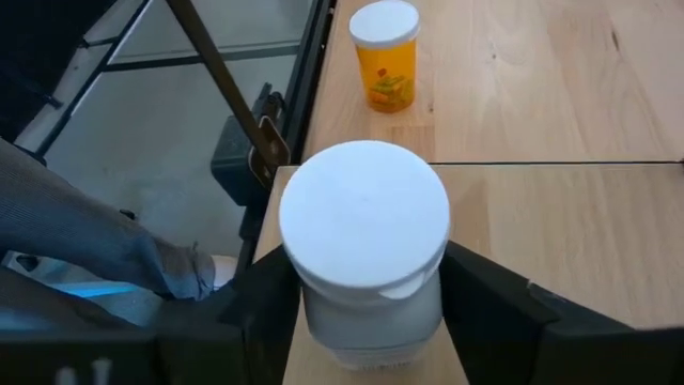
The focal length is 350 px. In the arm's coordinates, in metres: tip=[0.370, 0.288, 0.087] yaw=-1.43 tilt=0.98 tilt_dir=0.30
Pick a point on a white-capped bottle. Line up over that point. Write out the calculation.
White-capped bottle: at (368, 251)
Spot straight below the gripper: (374, 250)
Gap right in the picture ≈ 0.003 m
Gap up in the picture ≈ -0.016 m
Picture right, in the arm's axes = (cos(yaw), sin(yaw)) = (cos(-1.43), sin(-1.43)) = (0.140, -0.990)
Picture up, in the arm's axes = (-sin(yaw), cos(yaw)) = (0.990, 0.140)
Move = gap right × picture right + gap up × picture up = 0.003 × (0.140, -0.990) + (-0.016) × (0.990, 0.140) = (-0.015, -0.005) m
New position = tip + move = (0.370, 0.288) + (-0.015, -0.005) = (0.355, 0.283) m
Length of the move = √((-0.015)² + (-0.005)²) = 0.016 m
Already lined up (within 0.02 m)? 0.016 < 0.02, so yes
